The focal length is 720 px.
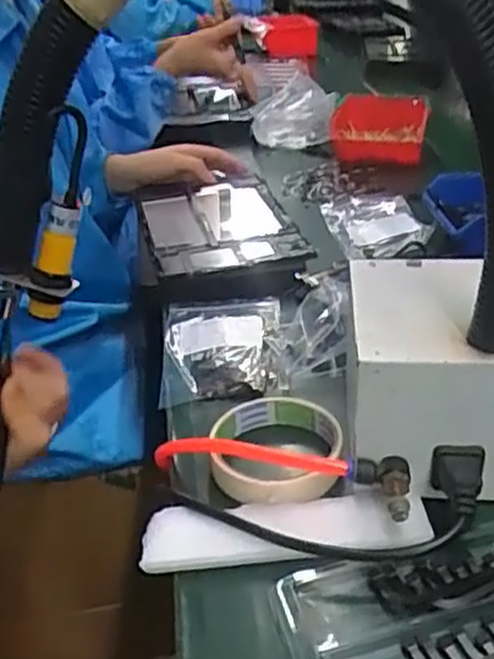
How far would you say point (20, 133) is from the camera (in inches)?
14.52

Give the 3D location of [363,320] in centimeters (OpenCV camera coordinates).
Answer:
(7.0, -0.5, 43.1)

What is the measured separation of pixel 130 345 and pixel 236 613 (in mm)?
472

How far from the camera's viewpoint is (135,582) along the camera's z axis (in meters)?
0.835

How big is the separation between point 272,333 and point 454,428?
226mm

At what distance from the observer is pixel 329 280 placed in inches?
24.99

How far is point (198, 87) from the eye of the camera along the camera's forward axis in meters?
1.156

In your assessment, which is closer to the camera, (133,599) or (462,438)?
(462,438)

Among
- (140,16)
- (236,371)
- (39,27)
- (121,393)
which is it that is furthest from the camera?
(140,16)

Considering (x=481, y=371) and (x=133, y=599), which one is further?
(x=133, y=599)

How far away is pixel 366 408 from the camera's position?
0.410 m

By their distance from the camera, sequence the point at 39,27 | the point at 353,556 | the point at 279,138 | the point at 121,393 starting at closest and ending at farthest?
the point at 39,27 < the point at 353,556 < the point at 121,393 < the point at 279,138

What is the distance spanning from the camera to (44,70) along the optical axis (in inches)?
13.64

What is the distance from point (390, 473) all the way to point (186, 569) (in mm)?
126

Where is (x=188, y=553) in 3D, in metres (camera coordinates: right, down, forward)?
(-0.032, 0.123, 0.402)

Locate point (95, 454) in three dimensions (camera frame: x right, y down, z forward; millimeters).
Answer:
(-148, 122, 718)

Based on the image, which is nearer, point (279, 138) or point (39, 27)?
point (39, 27)

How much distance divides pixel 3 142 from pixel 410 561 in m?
0.304

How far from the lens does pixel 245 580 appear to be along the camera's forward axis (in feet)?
1.297

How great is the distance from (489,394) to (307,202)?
0.513 metres

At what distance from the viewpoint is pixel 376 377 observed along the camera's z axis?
1.297ft

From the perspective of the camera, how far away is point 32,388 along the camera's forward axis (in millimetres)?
456

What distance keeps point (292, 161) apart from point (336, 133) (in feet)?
0.251
